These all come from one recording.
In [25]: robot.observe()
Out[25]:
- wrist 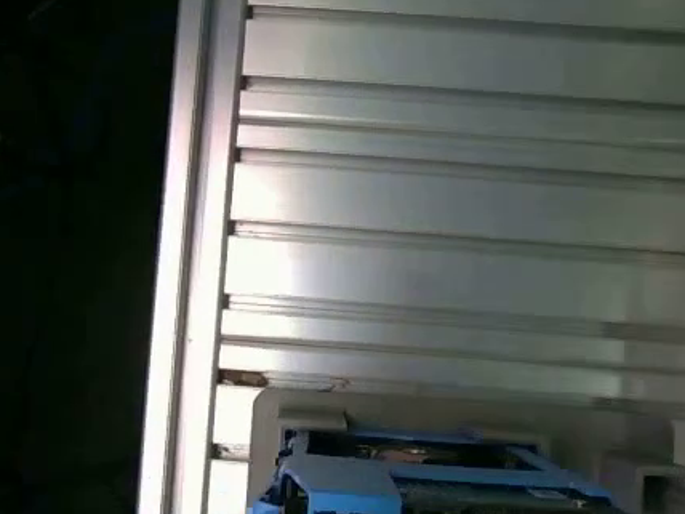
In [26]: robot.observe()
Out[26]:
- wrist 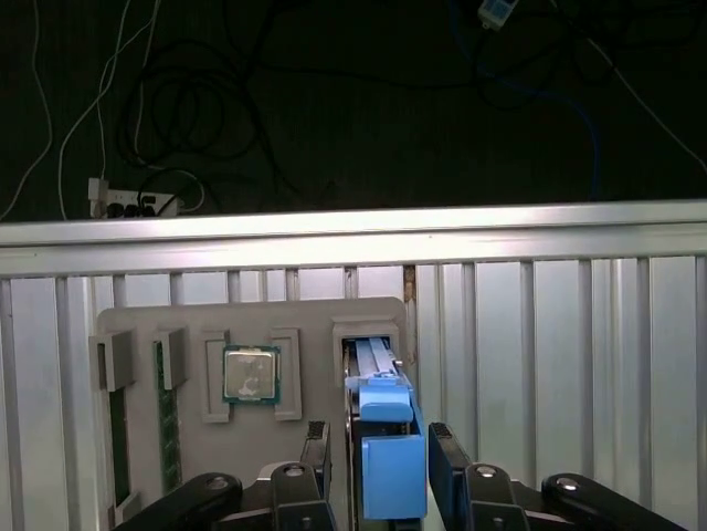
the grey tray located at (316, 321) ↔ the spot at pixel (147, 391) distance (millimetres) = 123
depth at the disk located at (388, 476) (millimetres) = 139
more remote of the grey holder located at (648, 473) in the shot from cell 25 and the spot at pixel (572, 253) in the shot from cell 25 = spot at pixel (572, 253) in the shot from cell 25
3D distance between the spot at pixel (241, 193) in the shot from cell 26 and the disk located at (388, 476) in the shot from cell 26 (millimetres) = 1078
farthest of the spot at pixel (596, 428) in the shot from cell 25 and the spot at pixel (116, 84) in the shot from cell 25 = spot at pixel (116, 84) in the shot from cell 25
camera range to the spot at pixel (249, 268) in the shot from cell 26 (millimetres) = 298
